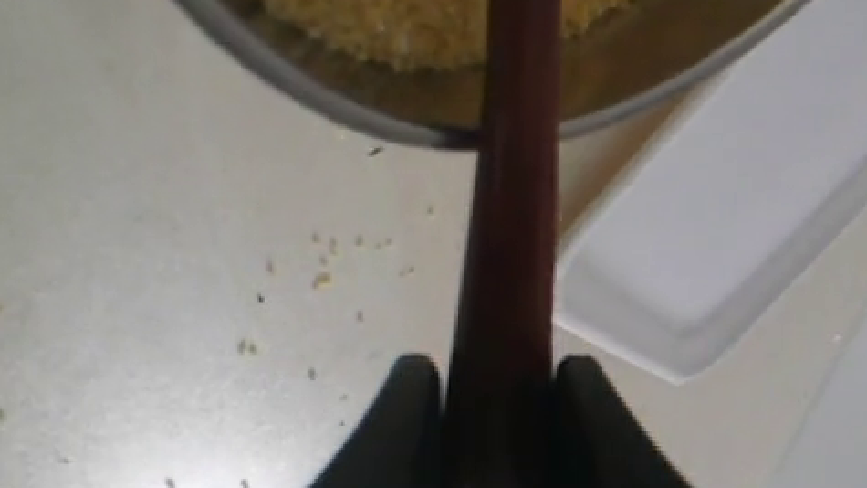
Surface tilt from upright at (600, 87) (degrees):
14
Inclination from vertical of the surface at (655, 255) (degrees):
89
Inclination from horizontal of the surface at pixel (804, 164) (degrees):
0
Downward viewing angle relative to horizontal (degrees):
33
